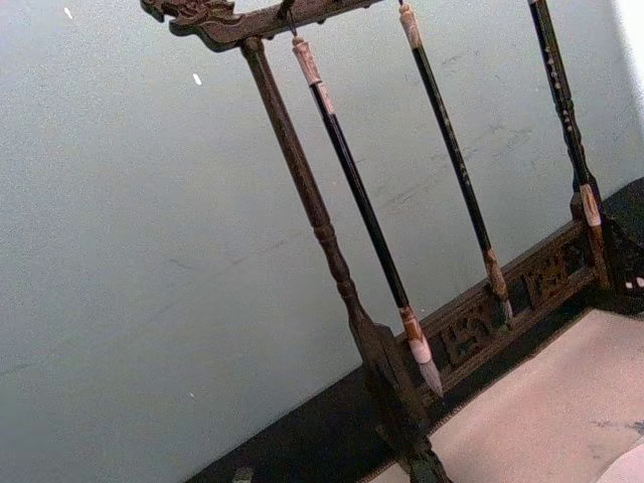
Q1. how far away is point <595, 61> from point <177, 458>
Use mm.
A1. Approximately 717 millimetres.

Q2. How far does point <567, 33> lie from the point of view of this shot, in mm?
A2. Approximately 520 millimetres.

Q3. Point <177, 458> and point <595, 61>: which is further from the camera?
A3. Point <595, 61>.

